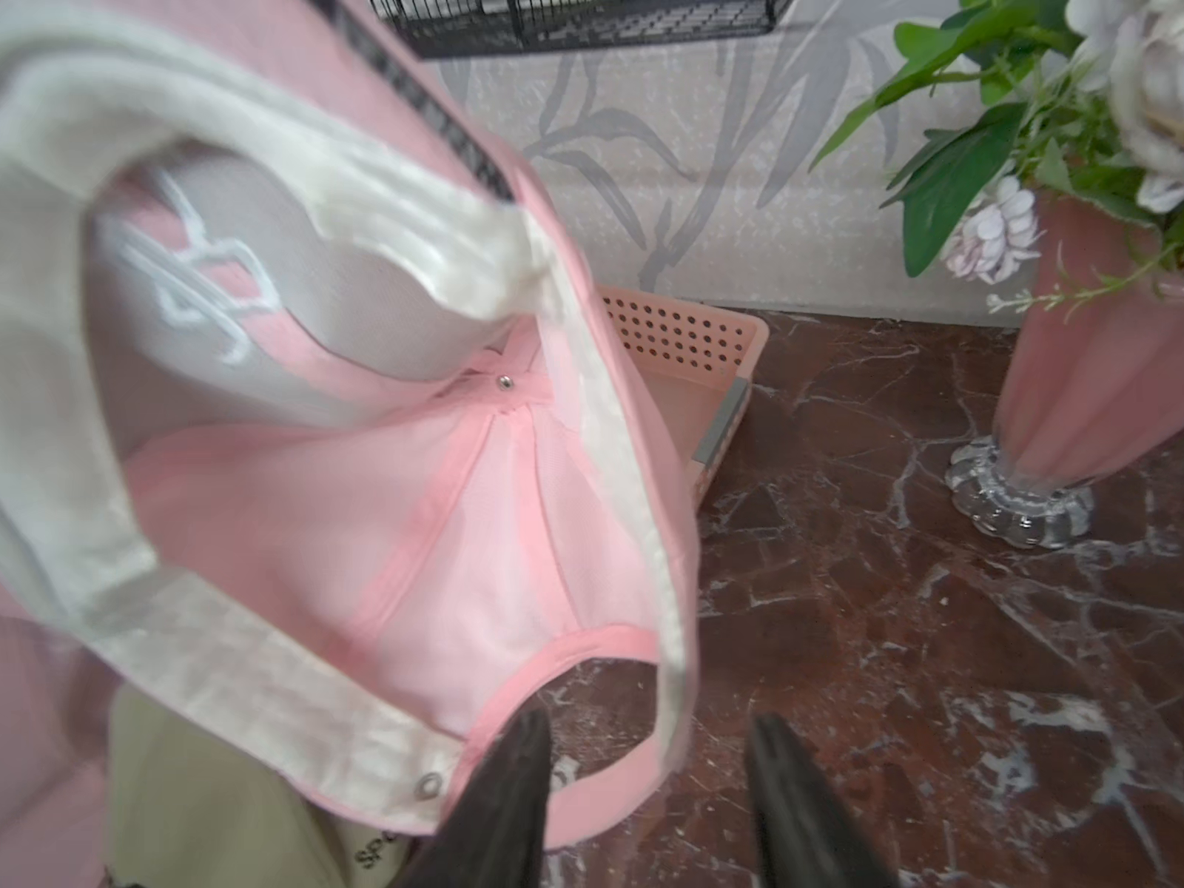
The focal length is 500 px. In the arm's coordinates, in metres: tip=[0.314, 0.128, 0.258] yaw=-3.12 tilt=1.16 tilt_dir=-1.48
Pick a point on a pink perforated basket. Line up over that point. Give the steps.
Pink perforated basket: at (693, 346)
Spot straight below the gripper: (715, 841)
Offset right in the image ≈ 0.008 m, ignoring height (the point only appears left of the landing spot because of the viewpoint)
Offset up in the image ≈ 0.344 m
Image right, in the arm's axes = (cos(yaw), sin(yaw)) = (cos(-3.12), sin(-3.12)) = (-1.000, -0.022)
Image up, in the arm's axes = (-sin(yaw), cos(yaw)) = (0.022, -1.000)
Move = offset right · image right + offset up · image up = 0.008 · (-1.000, -0.022) + 0.344 · (0.022, -1.000) = (0.000, -0.344) m
Target = tip + move = (0.314, 0.128) + (0.000, -0.344) = (0.314, -0.216) m
Length of the move = √(0.000² + (-0.344)²) = 0.344 m
Lined up before the move (within 0.02 m)? 0.344 ≥ 0.02, so no
